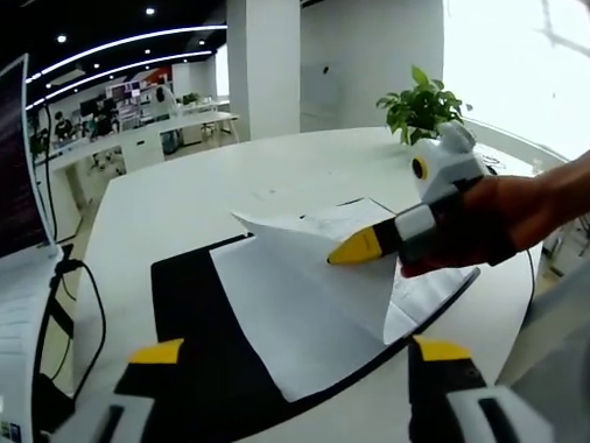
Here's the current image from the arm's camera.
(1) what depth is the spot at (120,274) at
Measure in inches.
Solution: approximately 13.9 inches
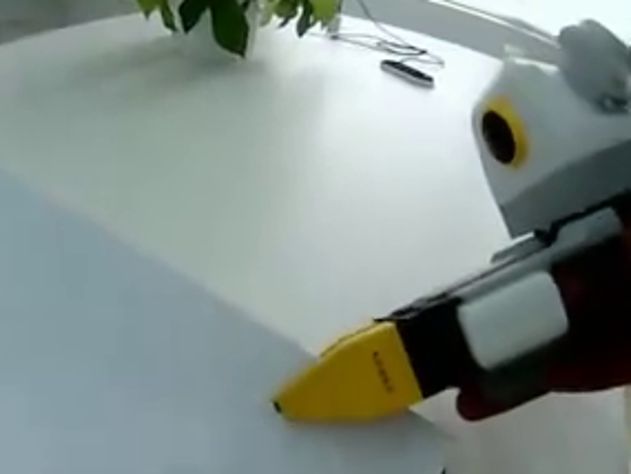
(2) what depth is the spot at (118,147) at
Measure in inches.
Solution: approximately 15.6 inches
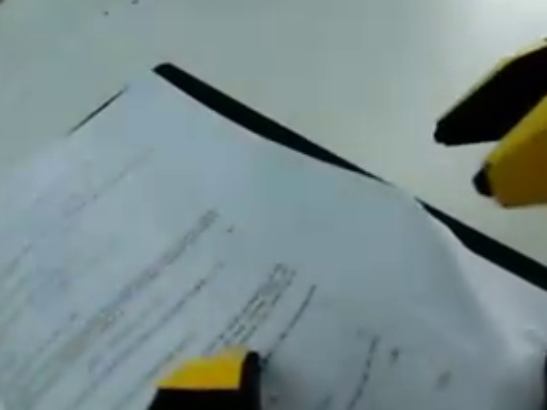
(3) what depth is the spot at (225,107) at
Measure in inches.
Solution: approximately 9.0 inches
